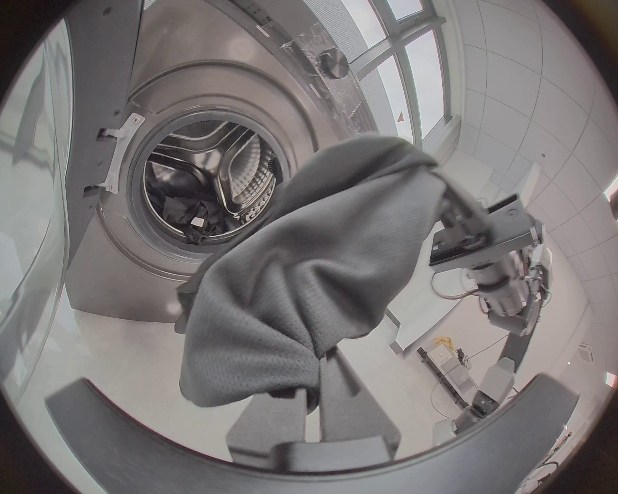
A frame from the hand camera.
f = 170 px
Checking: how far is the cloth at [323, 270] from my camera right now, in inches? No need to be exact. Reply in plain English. The cloth at [323, 270] is at a depth of 3 in.
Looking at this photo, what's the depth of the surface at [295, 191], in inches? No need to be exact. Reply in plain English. In camera coordinates, the surface at [295, 191] has a depth of 4 in.
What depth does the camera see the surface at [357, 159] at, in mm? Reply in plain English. The distance between the lens and the surface at [357, 159] is 98 mm.
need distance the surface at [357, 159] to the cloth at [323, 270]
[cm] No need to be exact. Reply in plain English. The straight-line distance between the surface at [357, 159] and the cloth at [323, 270] is 7 cm.
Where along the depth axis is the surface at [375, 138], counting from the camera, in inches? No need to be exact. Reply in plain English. From the lens, the surface at [375, 138] is about 4 in away.
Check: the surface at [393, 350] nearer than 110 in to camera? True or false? True
